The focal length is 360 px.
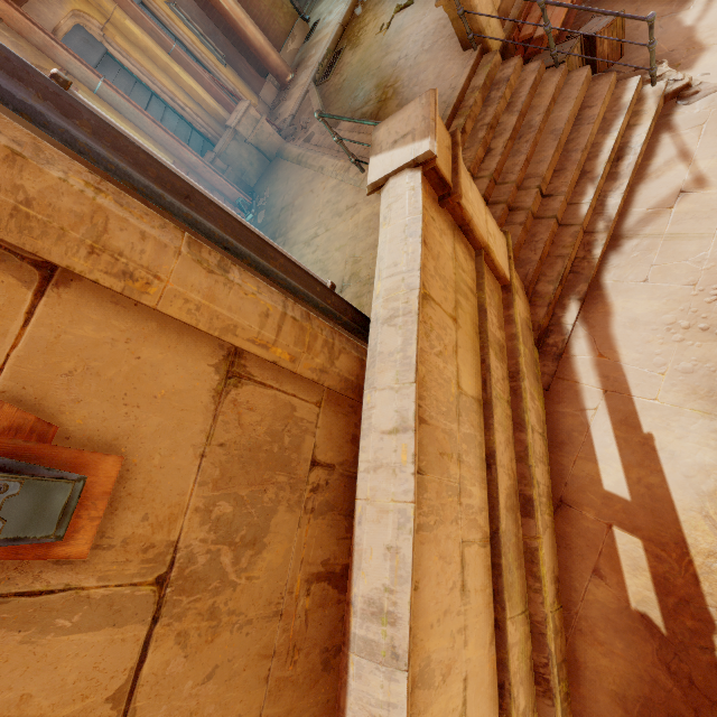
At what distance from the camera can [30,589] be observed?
105cm

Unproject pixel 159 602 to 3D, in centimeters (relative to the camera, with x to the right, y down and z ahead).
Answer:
(-73, 89, 131)

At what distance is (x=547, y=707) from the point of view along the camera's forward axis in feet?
7.97

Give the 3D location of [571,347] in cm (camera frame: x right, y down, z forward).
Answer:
(273, -14, 459)

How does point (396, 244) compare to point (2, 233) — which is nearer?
point (2, 233)

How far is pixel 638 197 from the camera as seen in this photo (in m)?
4.84

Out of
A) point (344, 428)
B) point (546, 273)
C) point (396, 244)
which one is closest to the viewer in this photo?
point (344, 428)

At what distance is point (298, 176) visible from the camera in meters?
6.50

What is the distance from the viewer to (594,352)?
14.5 feet

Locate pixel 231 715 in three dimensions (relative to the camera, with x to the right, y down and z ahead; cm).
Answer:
(-52, 146, 147)

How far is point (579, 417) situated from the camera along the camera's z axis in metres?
4.18

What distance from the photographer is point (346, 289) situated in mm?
4414

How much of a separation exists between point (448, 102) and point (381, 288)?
5089mm

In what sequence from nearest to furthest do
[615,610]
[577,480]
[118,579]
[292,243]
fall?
1. [118,579]
2. [615,610]
3. [577,480]
4. [292,243]

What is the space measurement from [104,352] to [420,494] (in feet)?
4.95

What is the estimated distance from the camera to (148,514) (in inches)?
51.6

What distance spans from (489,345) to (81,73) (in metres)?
6.95

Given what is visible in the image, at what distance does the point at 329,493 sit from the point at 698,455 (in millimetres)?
3646

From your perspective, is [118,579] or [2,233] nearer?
[2,233]

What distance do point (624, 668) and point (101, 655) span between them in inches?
155

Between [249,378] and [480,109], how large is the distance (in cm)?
612

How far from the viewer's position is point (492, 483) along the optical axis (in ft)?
8.32

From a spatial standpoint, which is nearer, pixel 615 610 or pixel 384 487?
pixel 384 487
